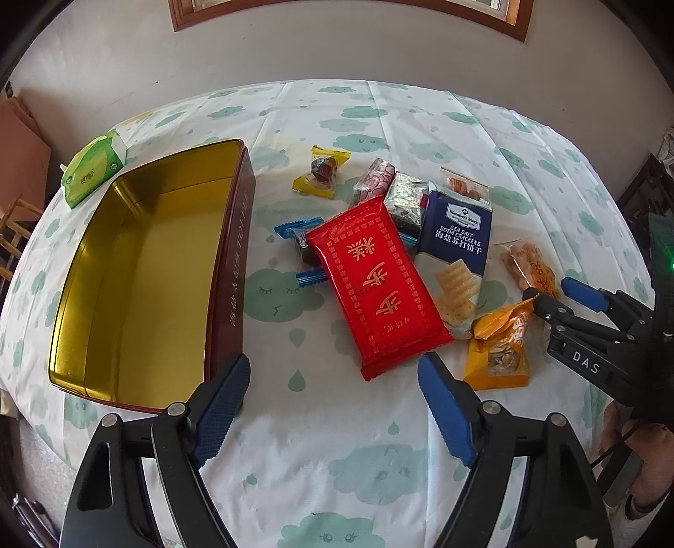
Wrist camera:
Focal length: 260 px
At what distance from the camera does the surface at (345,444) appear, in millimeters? About 142 mm.
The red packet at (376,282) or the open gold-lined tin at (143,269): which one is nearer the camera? That would be the red packet.
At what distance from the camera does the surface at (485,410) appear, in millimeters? Its depth is about 69 mm.
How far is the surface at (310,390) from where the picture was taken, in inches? 6.2 in from the camera.
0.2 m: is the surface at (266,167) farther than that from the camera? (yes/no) yes
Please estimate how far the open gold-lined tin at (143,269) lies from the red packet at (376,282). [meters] roughly 0.218 m
